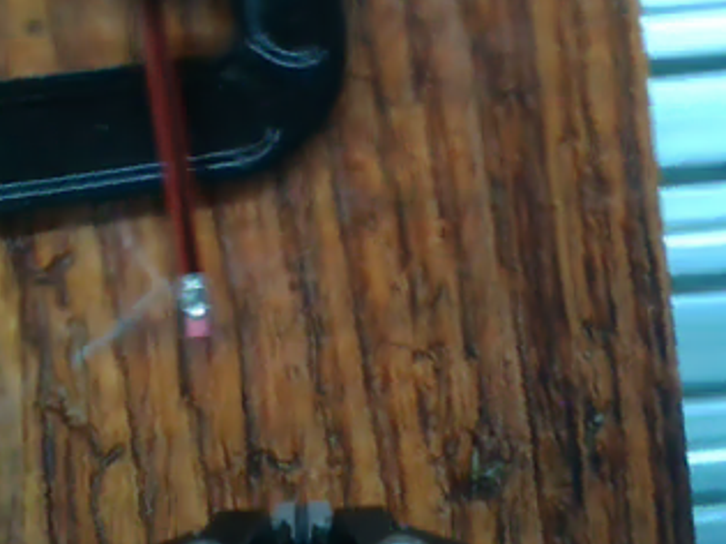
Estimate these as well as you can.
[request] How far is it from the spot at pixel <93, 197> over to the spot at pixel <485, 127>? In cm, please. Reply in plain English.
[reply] 14.2 cm or so.
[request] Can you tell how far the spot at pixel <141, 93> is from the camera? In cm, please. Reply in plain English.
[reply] About 35.5 cm from the camera.
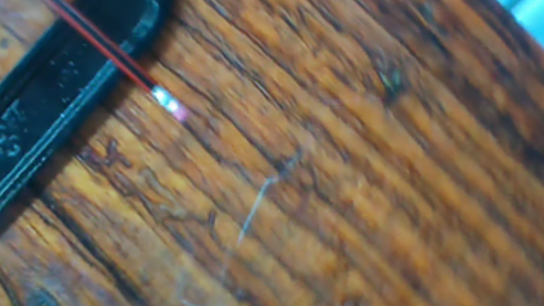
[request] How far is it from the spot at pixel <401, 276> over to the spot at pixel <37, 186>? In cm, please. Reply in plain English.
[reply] 22.2 cm or so.
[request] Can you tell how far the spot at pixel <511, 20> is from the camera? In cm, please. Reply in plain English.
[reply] About 39.3 cm from the camera.
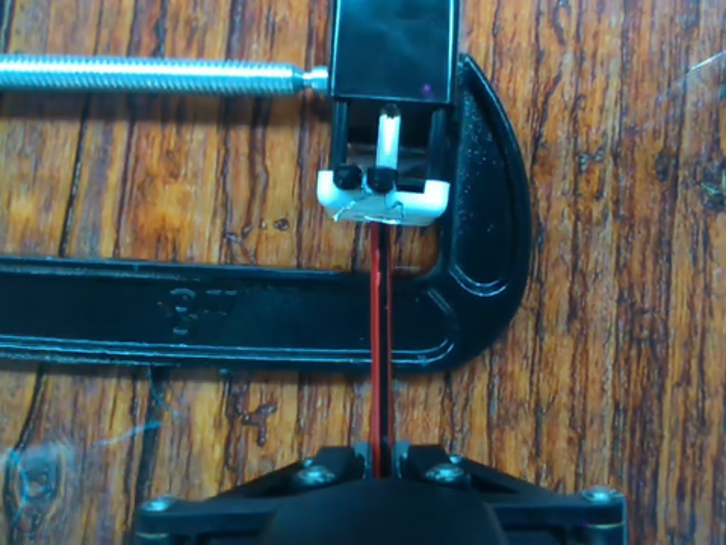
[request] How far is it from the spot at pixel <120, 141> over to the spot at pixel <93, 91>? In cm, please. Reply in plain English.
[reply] 2.5 cm or so.
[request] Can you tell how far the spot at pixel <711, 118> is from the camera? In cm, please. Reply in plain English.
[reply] About 30.5 cm from the camera.
